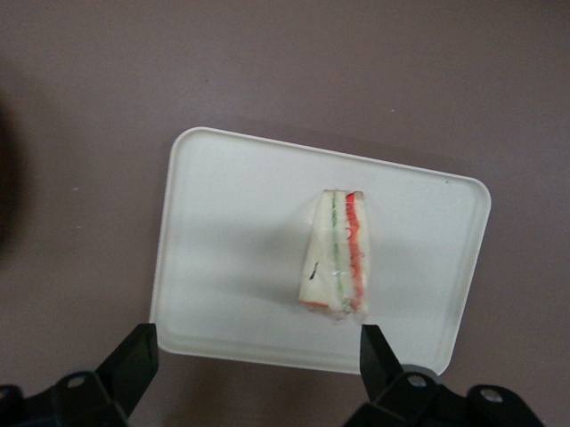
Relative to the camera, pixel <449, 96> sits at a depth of 40.0 centimeters.
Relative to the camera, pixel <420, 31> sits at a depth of 38.6 centimeters.
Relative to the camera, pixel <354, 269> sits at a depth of 36.2 centimeters.
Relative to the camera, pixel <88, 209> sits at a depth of 38.4 centimeters.
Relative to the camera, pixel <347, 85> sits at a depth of 38.8 centimeters.
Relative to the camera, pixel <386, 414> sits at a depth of 8.3 centimeters.
